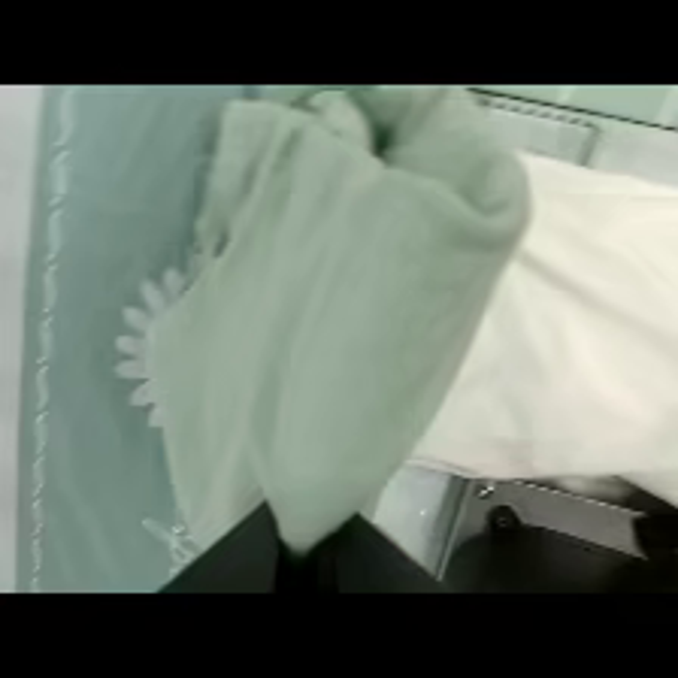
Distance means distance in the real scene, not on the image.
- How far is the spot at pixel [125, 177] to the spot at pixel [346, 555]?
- 369 mm
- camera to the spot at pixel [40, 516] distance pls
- 558 mm
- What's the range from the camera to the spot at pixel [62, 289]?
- 494 mm
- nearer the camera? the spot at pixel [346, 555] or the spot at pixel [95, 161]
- the spot at pixel [346, 555]
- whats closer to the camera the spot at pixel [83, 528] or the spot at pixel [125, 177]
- the spot at pixel [125, 177]
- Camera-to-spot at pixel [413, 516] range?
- 477 mm
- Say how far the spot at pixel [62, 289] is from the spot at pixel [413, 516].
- 294 mm
